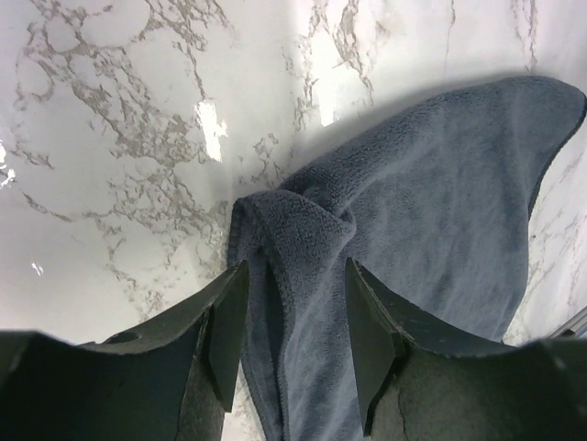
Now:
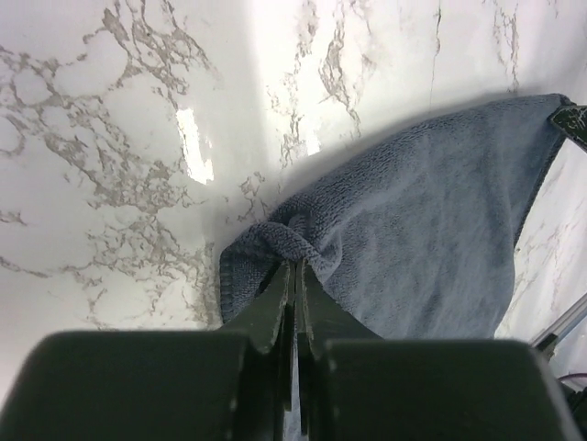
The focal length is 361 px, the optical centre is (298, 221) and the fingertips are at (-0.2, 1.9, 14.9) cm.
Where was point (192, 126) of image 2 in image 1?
[209, 83]
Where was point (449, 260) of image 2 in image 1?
[461, 240]
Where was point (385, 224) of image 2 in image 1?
[397, 196]
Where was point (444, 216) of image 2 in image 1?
[456, 193]
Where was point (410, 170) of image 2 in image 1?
[424, 142]
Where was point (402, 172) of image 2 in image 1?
[416, 144]
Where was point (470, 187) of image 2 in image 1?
[484, 166]
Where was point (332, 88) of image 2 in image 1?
[346, 54]
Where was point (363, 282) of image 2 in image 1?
[373, 254]
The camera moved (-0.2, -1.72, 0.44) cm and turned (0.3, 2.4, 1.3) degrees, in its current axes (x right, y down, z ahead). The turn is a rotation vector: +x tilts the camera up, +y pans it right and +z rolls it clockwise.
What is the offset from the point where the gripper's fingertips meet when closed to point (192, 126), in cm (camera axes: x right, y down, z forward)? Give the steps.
In image 1: (209, 83)
Lens distortion: small
Corrected for the turn = (209, 83) rotated by (-0.3, -2.4, -1.3) degrees = (190, 86)
Parallax in y = 86 - 126 = -40 px
Pixels from centre = 86 - 221 = -135 px
Depth = (focal length * move down - pixels from centre * move ahead) / parallax = (361 * (-1.72) - (-135) * 0.44) / (-40) = (-620.92 - (-59.4)) / (-40) = -561.52 / (-40) = 14.0 cm
Right of the camera = (x - centre x) * depth / focal length = (192 - 298) * 14.0 / 361 = -4.1 cm
Down from the camera = (y - centre y) * depth / focal length = (126 - 221) * 14.0 / 361 = -3.7 cm
Offset = (right, down, depth) - fingertips = (-4.1, -3.7, 14.0) - (-0.2, 1.9, 14.9) = (-3.9, -5.6, -0.9) cm
Between the fingers? no
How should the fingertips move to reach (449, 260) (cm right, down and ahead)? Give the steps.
In image 1: (461, 240)
Lens distortion: small
Corrected for the turn = (461, 240) rotated by (-0.3, -2.4, -1.3) degrees = (444, 238)
Parallax in y = 238 - 260 = -22 px
Pixels from centre = 238 - 221 = 17 px
Depth = (focal length * move down - pixels from centre * move ahead) / parallax = (361 * (-1.72) - 17 * 0.44) / (-22) = (-620.92 - 7.48) / (-22) = -628.4 / (-22) = 28.6 cm
Right of the camera = (x - centre x) * depth / focal length = (449 - 298) * 28.6 / 361 = 12.0 cm
Down from the camera = (y - centre y) * depth / focal length = (260 - 221) * 28.6 / 361 = 3.1 cm
Offset = (right, down, depth) - fingertips = (12.0, 3.1, 28.6) - (-0.2, 1.9, 14.9) = (12.2, 1.2, 13.7) cm
Between the fingers? no
